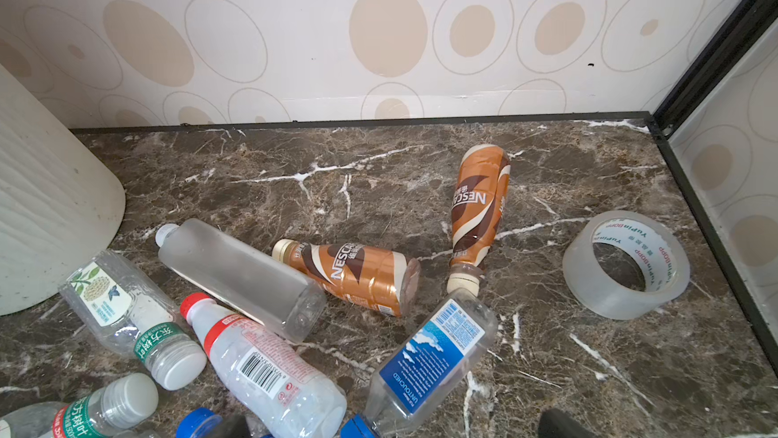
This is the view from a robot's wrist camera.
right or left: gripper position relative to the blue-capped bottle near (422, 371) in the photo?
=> Left.
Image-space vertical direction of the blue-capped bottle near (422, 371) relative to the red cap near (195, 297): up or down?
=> Down.
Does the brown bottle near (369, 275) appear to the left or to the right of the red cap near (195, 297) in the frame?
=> Right.
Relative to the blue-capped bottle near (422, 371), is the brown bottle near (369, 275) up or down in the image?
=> Up.
